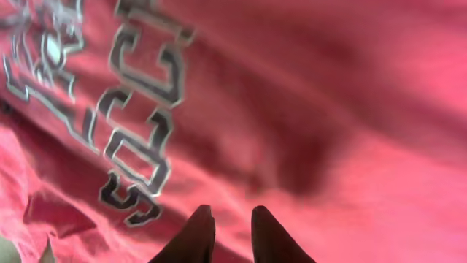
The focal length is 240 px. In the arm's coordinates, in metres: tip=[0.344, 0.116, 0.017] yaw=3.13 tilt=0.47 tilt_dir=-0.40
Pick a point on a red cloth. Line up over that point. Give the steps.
Red cloth: pixel (317, 117)
Where the gripper would land: (254, 187)
Gap right in the image: about 0.027 m
Gap up in the image: about 0.038 m
Image right, in the arm's axes = (cos(yaw), sin(yaw)) = (cos(3.13), sin(3.13)) = (-1.000, 0.012)
Image up, in the arm's axes = (-sin(yaw), cos(yaw)) = (-0.012, -1.000)
Move = gap right * image right + gap up * image up = 0.027 * (-1.000, 0.012) + 0.038 * (-0.012, -1.000) = (-0.027, -0.038) m
Goal = tip + move = (0.344, 0.116) + (-0.027, -0.038) = (0.317, 0.078) m
Length of the move = sqrt((-0.027)^2 + (-0.038)^2) = 0.047 m
Lined up to begin with (within 0.02 m)? 0.047 >= 0.02, so no
